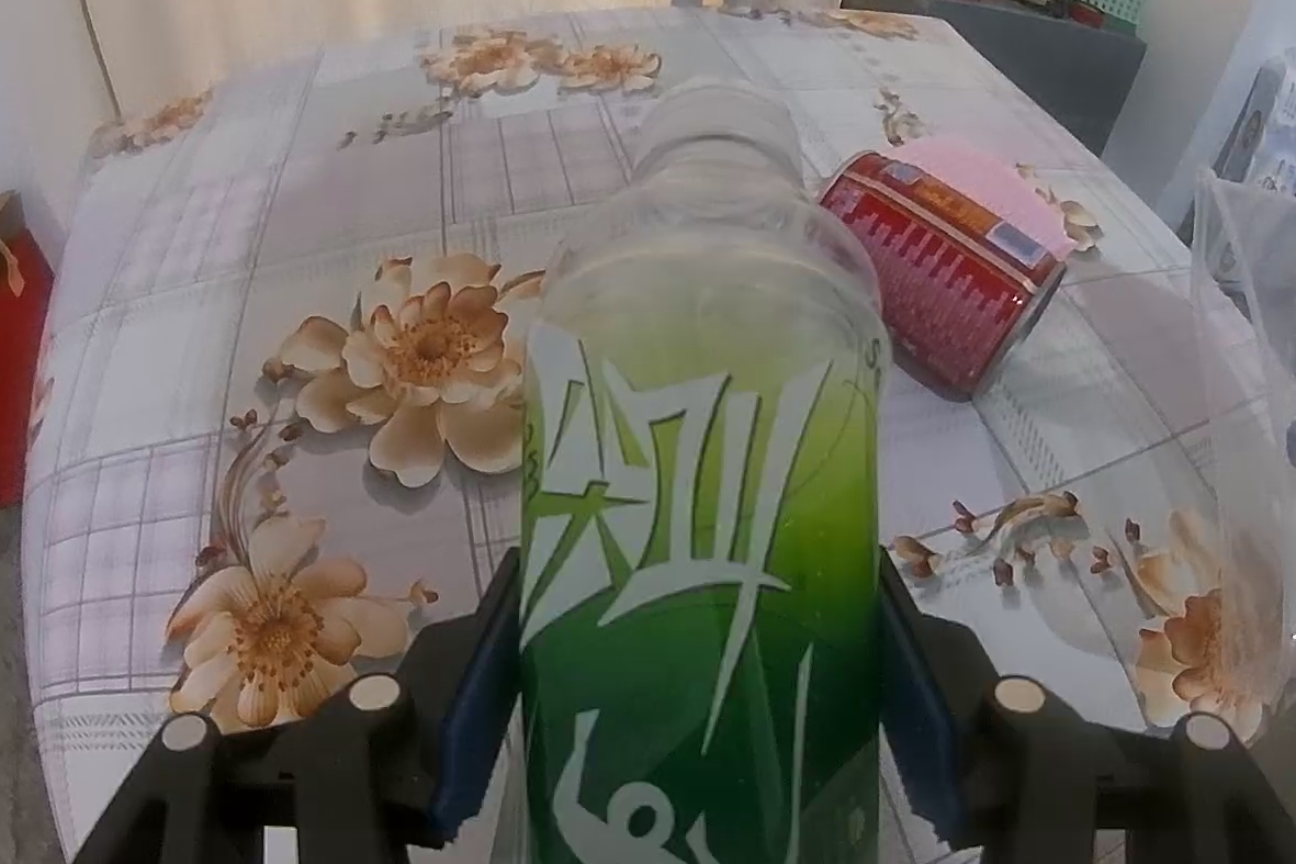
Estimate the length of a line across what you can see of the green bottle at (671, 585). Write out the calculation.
True size ~ 5.1 cm
Opposite edges: (524, 585), (875, 587)
Size in the image = sqrt((875 - 524)**2 + (587 - 585)**2) = 351 px
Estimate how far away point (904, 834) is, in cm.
15.3
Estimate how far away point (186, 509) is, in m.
0.192
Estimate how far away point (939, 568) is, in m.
0.205
